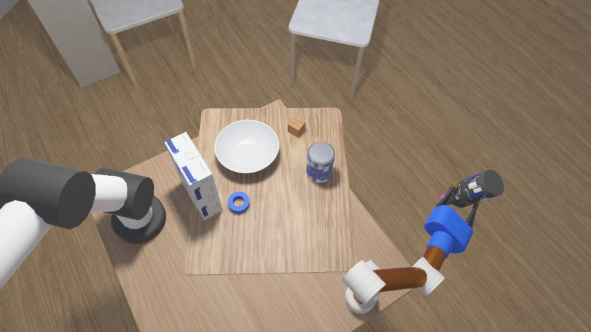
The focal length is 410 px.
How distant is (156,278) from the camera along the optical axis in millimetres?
1026

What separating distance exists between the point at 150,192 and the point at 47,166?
1.025ft

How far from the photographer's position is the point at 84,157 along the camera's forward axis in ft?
7.407

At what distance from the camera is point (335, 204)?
114.4 centimetres

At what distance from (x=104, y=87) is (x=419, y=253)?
207.3 cm

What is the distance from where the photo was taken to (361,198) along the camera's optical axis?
2.171 m

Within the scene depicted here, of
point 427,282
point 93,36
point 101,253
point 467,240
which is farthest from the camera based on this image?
point 93,36

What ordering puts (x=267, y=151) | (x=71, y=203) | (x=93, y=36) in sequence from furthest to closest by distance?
1. (x=93, y=36)
2. (x=267, y=151)
3. (x=71, y=203)

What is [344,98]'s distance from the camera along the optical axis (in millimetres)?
2530

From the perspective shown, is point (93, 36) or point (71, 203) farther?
point (93, 36)

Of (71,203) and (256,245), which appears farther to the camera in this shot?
(256,245)

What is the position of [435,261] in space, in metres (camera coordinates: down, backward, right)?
(0.207, -0.888, 0.303)

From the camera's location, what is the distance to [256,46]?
274.8 cm

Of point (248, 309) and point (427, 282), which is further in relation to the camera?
point (248, 309)

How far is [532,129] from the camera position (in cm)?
244.2

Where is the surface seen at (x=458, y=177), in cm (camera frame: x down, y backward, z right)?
(6.4, -225.4, 90.0)

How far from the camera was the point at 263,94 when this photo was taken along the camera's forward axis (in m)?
2.530

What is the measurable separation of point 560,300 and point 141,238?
6.267 ft

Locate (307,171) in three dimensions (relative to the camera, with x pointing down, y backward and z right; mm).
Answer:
(16, -1167, 33)

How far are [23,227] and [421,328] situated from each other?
167.0 cm

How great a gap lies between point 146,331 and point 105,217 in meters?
0.334

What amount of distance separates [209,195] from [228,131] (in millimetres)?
263

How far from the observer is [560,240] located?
2077 mm
